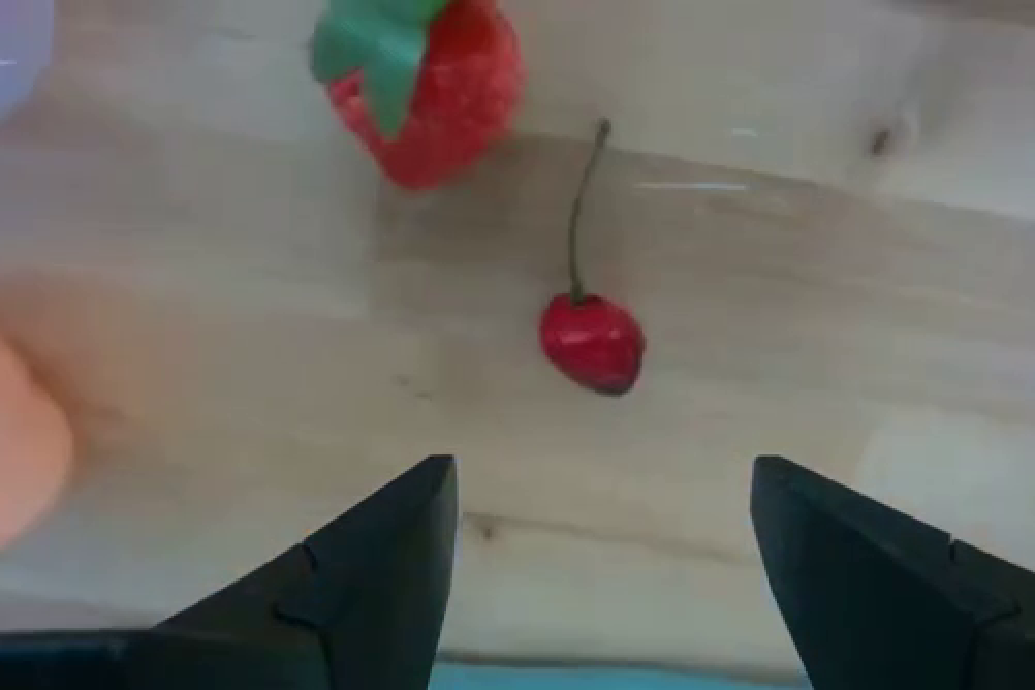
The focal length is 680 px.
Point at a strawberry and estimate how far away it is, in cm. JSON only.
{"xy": [472, 73], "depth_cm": 10.1}
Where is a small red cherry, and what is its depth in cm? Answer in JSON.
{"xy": [591, 337], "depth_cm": 13.6}
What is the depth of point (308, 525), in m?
0.17
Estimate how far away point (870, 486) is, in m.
0.16
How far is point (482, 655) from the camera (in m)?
0.18
